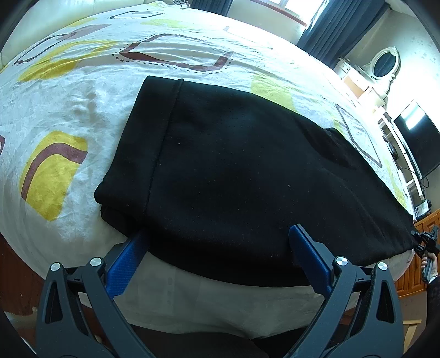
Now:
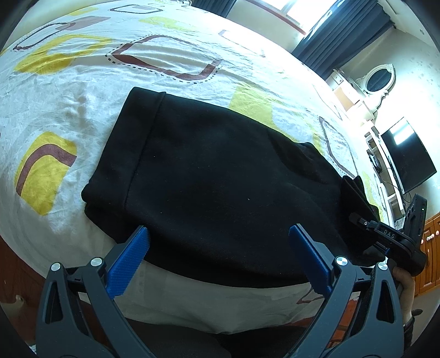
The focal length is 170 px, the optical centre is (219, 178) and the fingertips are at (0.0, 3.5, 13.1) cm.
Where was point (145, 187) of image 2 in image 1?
[170, 179]
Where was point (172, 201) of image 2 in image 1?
[203, 193]
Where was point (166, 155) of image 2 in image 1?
[191, 142]
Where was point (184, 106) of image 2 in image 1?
[205, 90]
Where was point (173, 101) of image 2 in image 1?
[192, 86]
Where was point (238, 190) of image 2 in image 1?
[275, 177]
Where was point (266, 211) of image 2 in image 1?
[306, 199]
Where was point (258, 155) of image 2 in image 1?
[289, 139]
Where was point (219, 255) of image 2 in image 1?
[263, 252]
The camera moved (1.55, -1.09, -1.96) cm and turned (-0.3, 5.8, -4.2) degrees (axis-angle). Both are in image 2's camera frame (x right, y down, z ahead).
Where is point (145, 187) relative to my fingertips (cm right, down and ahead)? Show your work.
Match in image 1: (170, 179)
Lens distortion: too large to triangulate
Estimated depth ≈ 12.8 cm
Right of the camera ≈ -6.0 cm
Down from the camera ≈ 0.7 cm
Offset = (right, down, depth) - fingertips = (-6.0, 0.7, 12.8) - (0.0, 3.5, 13.1) = (-6.0, -2.8, -0.3) cm
Would closing now pinch that exact spot? no
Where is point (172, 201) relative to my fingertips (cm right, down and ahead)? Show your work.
Match in image 1: (203, 193)
Lens distortion: too large to triangulate
Estimated depth ≈ 13.3 cm
Right of the camera = (x - centre x) · depth / focal length = (172 - 219) · 13.3 / 170 = -3.7 cm
Down from the camera = (y - centre y) · depth / focal length = (201 - 178) · 13.3 / 170 = 1.8 cm
Offset = (right, down, depth) - fingertips = (-3.7, 1.8, 13.3) - (0.0, 3.5, 13.1) = (-3.7, -1.7, 0.2) cm
Would closing now pinch that exact spot? maybe
